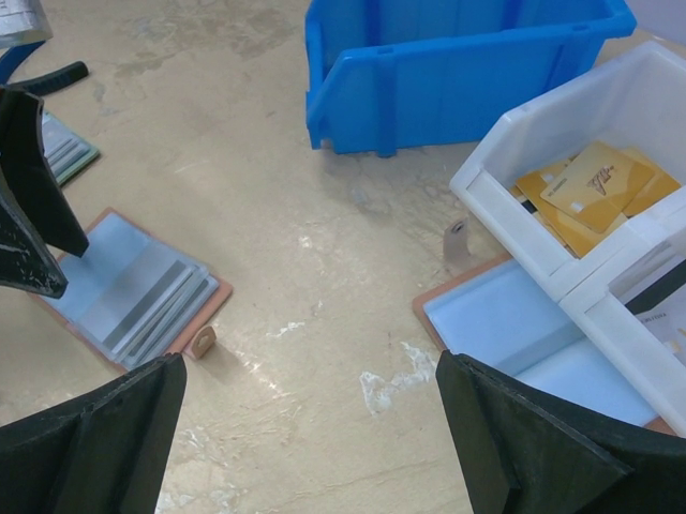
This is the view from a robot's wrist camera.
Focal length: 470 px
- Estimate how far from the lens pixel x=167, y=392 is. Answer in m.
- 0.127 m
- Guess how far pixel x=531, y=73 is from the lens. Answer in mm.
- 365 mm
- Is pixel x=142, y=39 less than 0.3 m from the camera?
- no
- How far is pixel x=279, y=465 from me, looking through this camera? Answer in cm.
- 30.7 cm
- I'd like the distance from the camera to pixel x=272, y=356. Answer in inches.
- 13.6 in
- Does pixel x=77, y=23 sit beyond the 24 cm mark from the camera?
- yes
